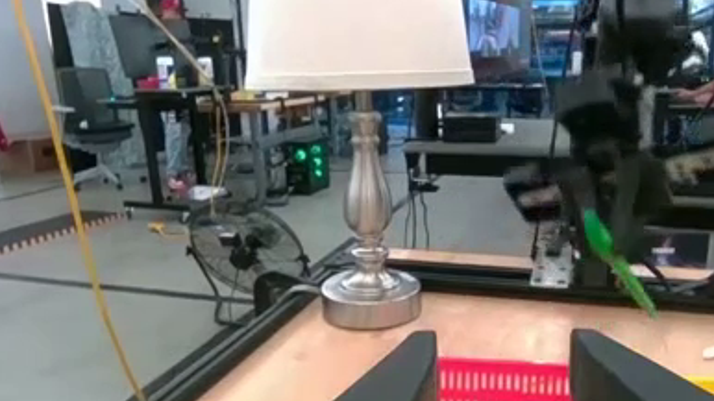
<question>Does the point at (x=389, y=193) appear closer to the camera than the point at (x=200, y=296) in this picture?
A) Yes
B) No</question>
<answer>A</answer>
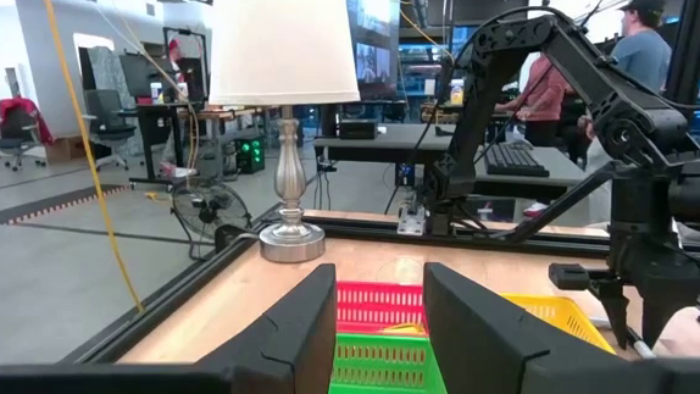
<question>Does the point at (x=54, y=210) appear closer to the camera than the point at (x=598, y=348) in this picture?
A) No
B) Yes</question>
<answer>A</answer>
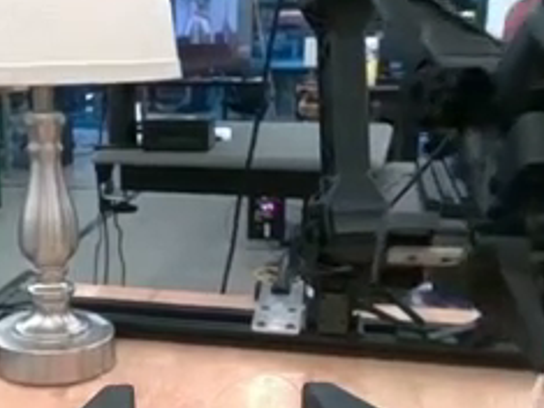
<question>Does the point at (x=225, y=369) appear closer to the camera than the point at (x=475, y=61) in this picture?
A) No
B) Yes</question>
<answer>A</answer>
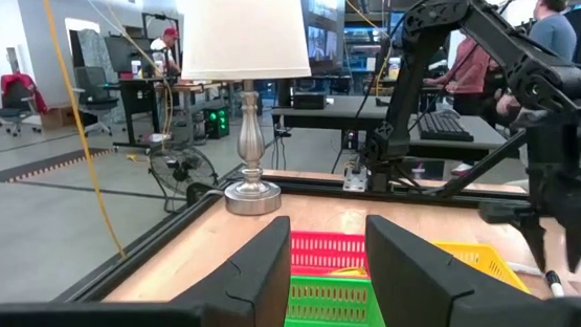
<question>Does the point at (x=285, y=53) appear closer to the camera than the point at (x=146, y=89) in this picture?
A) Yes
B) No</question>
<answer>A</answer>
